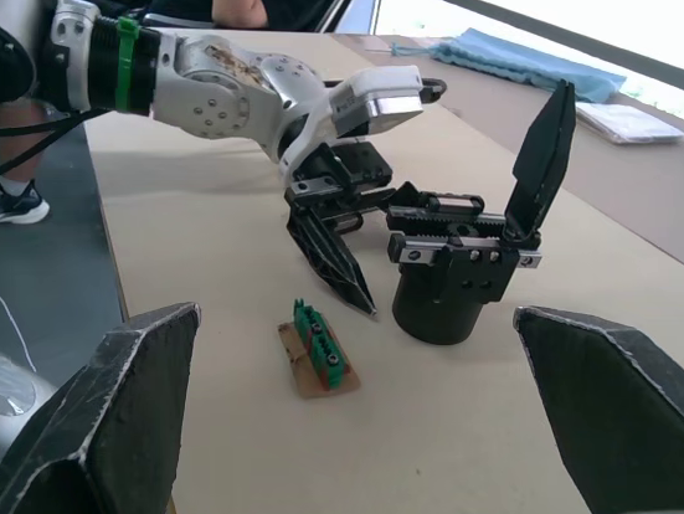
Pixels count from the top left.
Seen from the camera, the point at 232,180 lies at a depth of 15 inches.
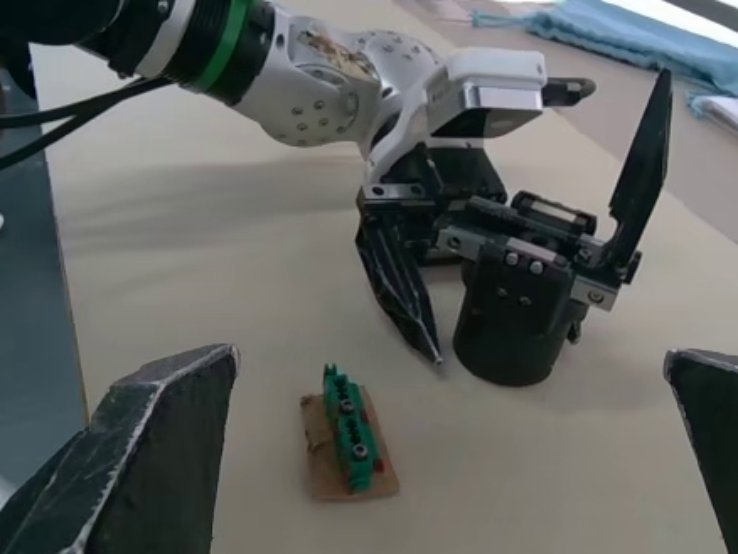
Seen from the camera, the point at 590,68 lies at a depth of 27 inches.
